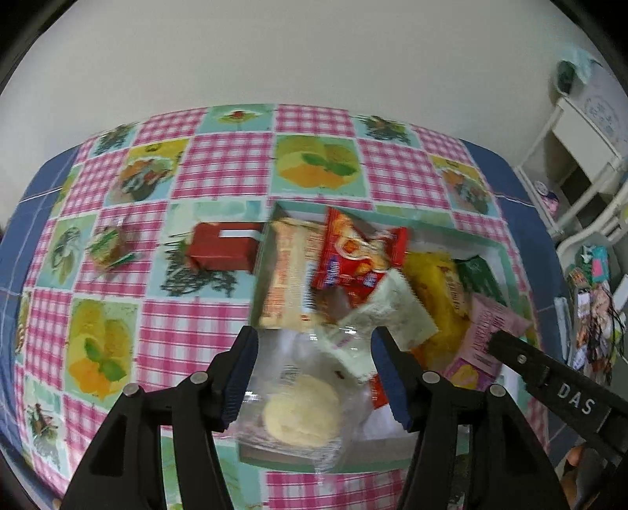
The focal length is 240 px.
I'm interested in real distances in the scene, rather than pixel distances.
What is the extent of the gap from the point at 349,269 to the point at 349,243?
0.021 m

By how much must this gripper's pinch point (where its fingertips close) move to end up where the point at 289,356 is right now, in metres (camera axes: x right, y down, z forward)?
(-0.019, 0.037, 0.061)

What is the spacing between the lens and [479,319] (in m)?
0.161

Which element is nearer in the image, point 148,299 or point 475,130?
point 148,299

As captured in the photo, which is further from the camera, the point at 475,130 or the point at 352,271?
the point at 475,130

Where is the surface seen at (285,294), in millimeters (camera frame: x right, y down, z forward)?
(-21, 19, 182)

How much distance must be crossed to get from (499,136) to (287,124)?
496mm

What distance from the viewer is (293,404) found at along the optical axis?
0.137 metres

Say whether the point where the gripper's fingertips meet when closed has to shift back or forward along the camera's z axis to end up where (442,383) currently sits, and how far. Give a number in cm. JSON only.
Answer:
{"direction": "back", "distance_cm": 6.0}

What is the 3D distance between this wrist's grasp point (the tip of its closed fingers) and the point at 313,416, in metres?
0.060

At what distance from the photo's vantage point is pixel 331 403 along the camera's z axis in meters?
0.143

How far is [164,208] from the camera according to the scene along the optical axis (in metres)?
0.244

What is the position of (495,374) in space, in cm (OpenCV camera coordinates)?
(14.2, 8.1, 13.5)

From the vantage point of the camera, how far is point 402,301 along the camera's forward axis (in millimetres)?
177

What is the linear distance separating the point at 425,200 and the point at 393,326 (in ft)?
0.666

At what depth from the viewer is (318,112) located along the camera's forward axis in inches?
13.34

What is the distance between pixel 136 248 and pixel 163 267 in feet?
0.165

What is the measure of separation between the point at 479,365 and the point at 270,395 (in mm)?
157

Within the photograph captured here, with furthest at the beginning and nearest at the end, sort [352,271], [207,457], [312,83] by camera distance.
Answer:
1. [312,83]
2. [352,271]
3. [207,457]

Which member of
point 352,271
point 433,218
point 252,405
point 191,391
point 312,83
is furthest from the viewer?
point 312,83

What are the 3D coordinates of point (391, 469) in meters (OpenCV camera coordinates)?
(0.060, 0.153, 0.130)

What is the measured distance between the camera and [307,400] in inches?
5.49

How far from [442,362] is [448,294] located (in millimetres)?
58

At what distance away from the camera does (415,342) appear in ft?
0.561

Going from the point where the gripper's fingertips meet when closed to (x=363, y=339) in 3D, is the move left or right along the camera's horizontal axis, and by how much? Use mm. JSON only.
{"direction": "right", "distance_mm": 38}

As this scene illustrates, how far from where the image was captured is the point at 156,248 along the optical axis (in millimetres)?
223

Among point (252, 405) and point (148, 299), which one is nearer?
point (252, 405)
